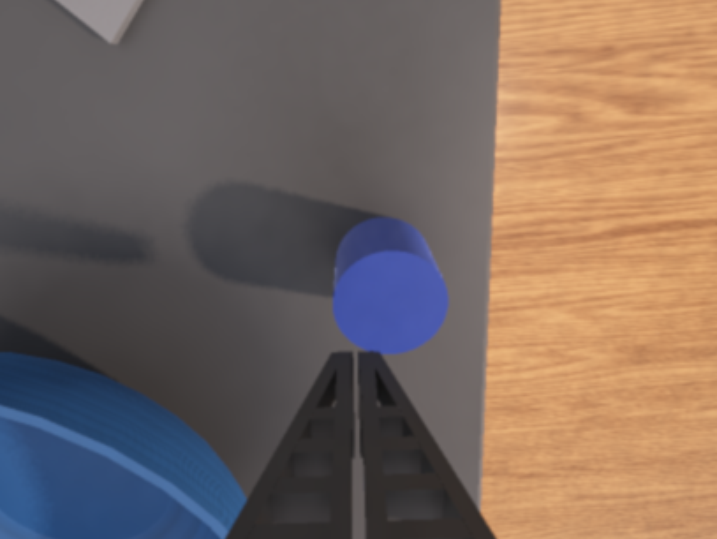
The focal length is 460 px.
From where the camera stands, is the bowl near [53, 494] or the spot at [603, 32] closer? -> the bowl near [53, 494]
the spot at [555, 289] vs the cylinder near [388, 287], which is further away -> the spot at [555, 289]
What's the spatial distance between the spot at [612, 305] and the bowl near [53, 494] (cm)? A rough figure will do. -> 131 centimetres
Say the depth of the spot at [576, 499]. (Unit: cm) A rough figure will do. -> 150 centimetres
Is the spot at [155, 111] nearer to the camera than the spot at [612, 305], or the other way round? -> the spot at [155, 111]
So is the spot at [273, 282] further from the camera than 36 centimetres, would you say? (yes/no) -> no
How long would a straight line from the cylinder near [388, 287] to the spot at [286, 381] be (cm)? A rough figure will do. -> 7 centimetres
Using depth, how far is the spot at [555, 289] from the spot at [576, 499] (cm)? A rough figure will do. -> 79 centimetres
